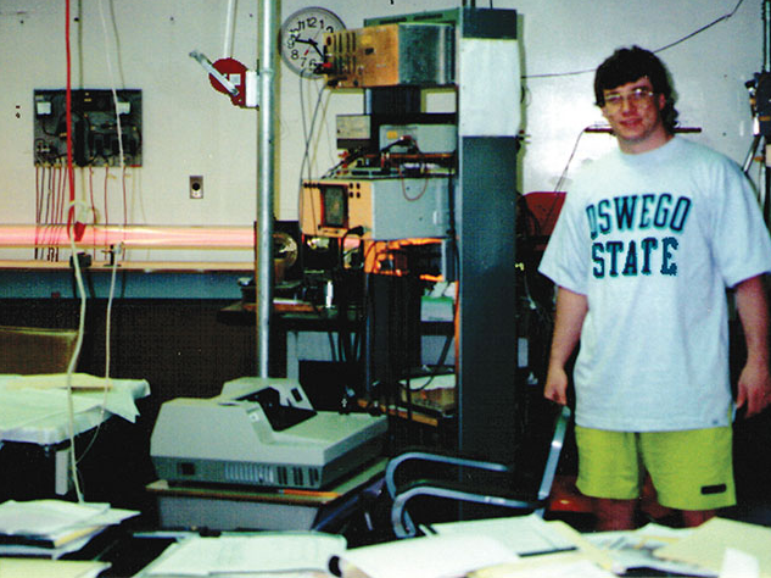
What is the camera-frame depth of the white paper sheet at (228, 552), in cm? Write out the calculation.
Edge pixels: (158, 556), (340, 555)
Real size across the view ≈ 31.0 cm
Apparent size = sqrt((340 - 158)^2 + (556 - 555)^2) = 182 px
Focal length ≈ 930 px
Depth = focal length * real size / apparent size = 930 * 31.0 / 182 = 158.4 cm
